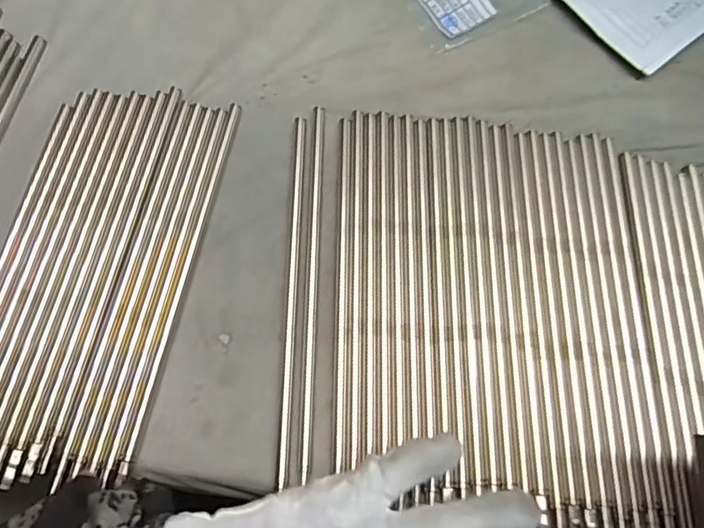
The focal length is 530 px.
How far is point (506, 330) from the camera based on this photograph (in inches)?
11.70

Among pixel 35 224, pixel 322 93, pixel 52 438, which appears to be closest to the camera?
pixel 52 438

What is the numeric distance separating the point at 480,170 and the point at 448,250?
0.190 ft

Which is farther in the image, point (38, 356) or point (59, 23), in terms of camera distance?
point (59, 23)

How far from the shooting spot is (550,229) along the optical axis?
32.0 cm

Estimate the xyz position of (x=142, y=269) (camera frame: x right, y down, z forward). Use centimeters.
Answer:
(-12.1, 0.3, 30.8)

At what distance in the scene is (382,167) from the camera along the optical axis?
13.02 inches

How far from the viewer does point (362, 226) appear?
318 millimetres

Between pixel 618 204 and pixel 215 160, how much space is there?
0.250 meters

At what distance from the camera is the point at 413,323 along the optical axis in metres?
0.298

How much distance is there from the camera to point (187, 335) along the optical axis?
11.83 inches

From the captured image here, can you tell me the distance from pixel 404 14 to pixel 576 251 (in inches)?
8.00

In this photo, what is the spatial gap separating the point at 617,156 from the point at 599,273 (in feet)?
0.273

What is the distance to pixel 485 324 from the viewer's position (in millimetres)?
298

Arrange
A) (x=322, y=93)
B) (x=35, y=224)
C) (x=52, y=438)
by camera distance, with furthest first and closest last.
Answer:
(x=322, y=93)
(x=35, y=224)
(x=52, y=438)

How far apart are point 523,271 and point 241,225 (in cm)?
16.9

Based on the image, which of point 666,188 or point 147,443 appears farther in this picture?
point 666,188

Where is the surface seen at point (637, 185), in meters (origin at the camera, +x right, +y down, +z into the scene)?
(0.177, -0.049, 0.331)

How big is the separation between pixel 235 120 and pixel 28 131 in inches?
5.14

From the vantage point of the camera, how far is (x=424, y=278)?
307mm

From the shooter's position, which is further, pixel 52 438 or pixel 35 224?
pixel 35 224

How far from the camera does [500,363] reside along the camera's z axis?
29.1 cm

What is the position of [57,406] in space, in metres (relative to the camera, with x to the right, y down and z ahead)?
(-0.156, 0.075, 0.282)
